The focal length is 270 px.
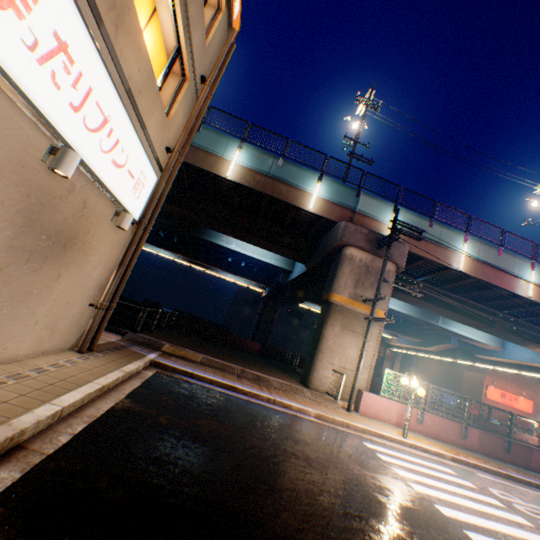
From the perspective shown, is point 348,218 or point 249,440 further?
point 348,218

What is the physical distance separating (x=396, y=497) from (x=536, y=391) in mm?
44411

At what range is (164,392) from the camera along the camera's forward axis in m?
6.87

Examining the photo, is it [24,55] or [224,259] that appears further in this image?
[224,259]

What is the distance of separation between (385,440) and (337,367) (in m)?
4.12

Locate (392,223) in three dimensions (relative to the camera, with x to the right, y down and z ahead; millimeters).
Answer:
(6199, -2364, 13633)

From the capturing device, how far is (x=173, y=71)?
8.12m

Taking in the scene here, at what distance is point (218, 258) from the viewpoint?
113 ft

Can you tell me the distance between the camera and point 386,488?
571cm

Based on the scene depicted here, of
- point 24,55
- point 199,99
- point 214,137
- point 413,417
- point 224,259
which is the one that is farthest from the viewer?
point 224,259

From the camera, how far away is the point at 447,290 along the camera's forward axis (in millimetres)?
20188

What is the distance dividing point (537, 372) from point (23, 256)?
116 ft

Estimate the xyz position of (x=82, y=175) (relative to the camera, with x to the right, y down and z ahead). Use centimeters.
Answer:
(-359, -181, 516)

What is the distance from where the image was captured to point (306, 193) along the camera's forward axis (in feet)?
52.0

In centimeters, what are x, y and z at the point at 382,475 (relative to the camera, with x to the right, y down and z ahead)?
(265, 484, 636)

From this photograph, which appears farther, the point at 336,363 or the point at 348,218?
the point at 348,218

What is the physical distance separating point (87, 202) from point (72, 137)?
1.60 metres

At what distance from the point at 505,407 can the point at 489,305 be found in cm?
2320

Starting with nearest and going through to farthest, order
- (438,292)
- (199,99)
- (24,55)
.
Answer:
(24,55) → (199,99) → (438,292)

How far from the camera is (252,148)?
1574cm

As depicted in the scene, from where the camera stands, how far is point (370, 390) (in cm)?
2308

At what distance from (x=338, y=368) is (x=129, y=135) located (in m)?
12.9

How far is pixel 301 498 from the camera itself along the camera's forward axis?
13.9 ft
